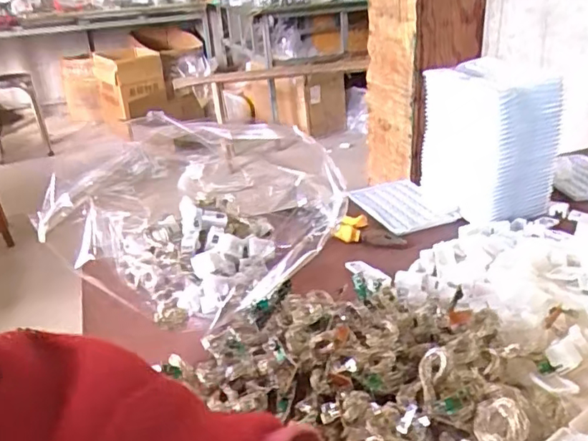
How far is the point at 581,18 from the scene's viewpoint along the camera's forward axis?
1.03m

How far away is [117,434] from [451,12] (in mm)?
1243

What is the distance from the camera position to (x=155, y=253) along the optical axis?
571 mm

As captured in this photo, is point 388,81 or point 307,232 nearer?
point 307,232

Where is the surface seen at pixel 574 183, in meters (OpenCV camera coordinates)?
(0.368, -0.048, 0.731)

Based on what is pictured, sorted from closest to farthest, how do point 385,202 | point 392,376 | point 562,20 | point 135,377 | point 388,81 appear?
1. point 135,377
2. point 392,376
3. point 385,202
4. point 562,20
5. point 388,81

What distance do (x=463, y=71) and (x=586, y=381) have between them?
0.41 m

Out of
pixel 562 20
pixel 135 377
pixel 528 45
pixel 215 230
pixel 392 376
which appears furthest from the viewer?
pixel 528 45

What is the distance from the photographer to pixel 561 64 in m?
1.10

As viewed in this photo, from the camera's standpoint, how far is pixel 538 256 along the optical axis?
52.2cm

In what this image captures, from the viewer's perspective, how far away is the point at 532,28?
1164 mm

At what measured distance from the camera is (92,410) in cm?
21.7

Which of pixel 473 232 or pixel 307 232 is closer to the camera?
pixel 307 232

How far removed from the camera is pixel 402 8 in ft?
4.18

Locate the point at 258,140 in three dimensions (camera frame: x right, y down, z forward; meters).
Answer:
(-0.031, -0.071, 0.493)

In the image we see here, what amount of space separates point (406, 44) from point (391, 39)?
5.00 inches

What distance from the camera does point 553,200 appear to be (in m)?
0.66

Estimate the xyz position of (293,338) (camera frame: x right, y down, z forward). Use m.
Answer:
(-0.001, 0.091, 0.431)

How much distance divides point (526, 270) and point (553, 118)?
198 mm

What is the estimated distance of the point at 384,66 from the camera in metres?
1.43

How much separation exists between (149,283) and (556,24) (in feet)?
3.13

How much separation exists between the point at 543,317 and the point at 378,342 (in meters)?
0.12
